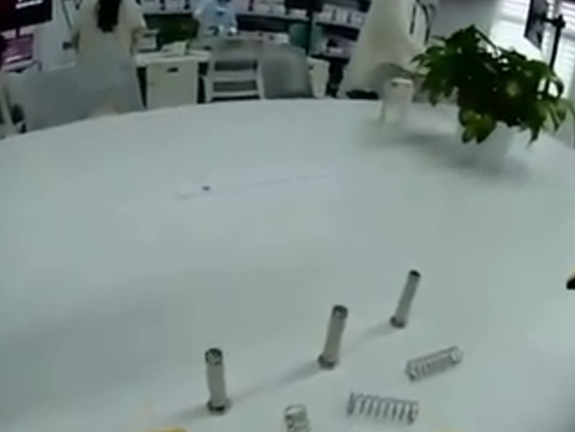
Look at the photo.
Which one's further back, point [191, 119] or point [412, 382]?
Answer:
The farther one is point [191, 119].
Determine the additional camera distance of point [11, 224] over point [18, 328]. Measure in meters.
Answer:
0.159 meters behind.
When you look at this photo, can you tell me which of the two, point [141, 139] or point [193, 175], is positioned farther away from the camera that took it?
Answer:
Point [141, 139] is farther.
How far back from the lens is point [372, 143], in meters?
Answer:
Depth: 0.869 meters.
